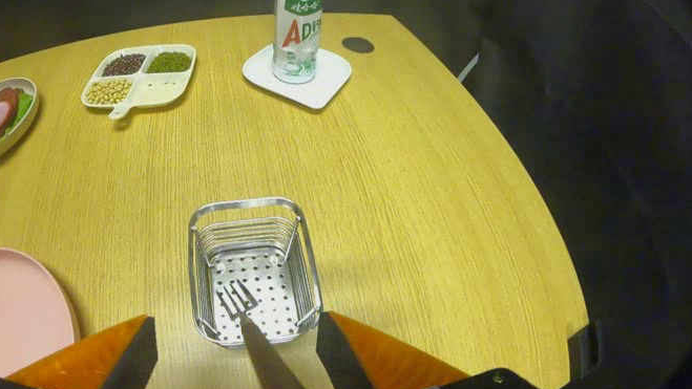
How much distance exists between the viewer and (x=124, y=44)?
47.0cm

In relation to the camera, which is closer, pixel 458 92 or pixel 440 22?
pixel 458 92

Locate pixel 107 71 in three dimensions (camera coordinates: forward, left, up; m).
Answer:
(0.399, 0.347, 0.222)

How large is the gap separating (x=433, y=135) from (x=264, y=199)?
286 millimetres

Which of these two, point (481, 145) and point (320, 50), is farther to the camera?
point (320, 50)

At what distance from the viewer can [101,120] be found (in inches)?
14.09

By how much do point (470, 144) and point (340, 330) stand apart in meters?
0.38

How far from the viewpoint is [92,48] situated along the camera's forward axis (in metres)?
0.45

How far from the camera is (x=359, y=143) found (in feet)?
1.32

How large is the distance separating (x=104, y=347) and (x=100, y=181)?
0.29 meters

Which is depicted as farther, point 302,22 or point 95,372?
point 302,22

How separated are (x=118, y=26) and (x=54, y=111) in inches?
10.97

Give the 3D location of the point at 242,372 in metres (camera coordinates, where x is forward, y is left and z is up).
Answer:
(0.234, 0.072, -0.166)

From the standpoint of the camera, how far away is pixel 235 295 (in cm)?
26.8

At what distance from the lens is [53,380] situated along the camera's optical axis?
0.196 feet

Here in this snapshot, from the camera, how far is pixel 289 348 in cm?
25.4

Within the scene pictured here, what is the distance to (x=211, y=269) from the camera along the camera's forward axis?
0.895 feet
